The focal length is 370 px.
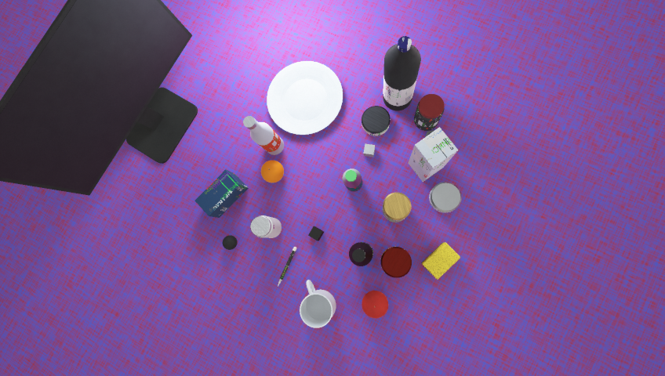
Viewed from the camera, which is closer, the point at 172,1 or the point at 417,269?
the point at 417,269

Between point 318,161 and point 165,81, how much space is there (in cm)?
59.3

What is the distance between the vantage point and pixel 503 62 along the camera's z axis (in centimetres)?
109.3

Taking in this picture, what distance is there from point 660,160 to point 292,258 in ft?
3.460

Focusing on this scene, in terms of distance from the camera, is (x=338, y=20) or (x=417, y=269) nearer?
(x=417, y=269)

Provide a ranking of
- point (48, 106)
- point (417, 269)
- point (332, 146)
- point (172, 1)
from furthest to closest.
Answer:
point (172, 1) > point (332, 146) > point (417, 269) > point (48, 106)

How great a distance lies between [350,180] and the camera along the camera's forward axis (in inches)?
38.22

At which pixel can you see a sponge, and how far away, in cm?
(441, 260), 99.8 cm

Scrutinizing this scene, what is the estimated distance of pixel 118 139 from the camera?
1.058 metres

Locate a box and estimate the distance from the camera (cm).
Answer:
(221, 194), 106.5 cm

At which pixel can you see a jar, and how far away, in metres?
(266, 226), 0.988 metres

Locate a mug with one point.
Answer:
[317,307]

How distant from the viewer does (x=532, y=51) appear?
108.7cm

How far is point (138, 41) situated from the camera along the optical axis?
0.950 m

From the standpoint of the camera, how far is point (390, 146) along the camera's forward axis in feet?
3.603

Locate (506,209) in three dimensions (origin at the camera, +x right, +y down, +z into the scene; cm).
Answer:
(48.8, 6.1, 103.1)

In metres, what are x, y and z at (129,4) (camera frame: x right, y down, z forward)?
(-0.484, -0.439, 0.876)

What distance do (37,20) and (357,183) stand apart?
1321mm

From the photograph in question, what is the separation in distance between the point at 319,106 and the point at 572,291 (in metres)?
0.878

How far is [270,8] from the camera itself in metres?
1.215

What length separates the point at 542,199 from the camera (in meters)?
1.023
